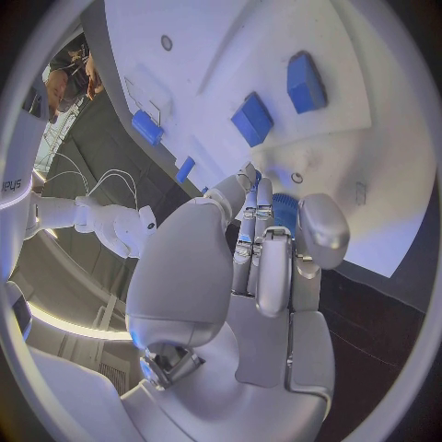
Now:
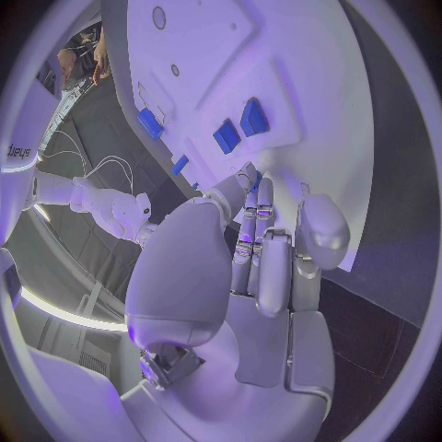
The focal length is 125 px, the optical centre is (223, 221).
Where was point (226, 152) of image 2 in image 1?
[252, 143]
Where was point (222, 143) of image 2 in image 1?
[247, 130]
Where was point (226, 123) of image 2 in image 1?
[252, 100]
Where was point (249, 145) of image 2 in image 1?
[287, 132]
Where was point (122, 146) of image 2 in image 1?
[124, 158]
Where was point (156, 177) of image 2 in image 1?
[162, 184]
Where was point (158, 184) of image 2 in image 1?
[165, 191]
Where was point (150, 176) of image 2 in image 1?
[156, 184]
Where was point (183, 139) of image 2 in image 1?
[186, 138]
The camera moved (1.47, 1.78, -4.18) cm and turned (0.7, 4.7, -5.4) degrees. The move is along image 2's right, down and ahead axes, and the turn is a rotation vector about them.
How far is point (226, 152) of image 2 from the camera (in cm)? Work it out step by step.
Same point in image 1: (252, 143)
Lens distortion: too large to triangulate
Depth ≈ 11.6 cm
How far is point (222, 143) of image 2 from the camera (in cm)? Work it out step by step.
Same point in image 1: (247, 130)
Lens distortion: too large to triangulate
Depth ≈ 10.9 cm
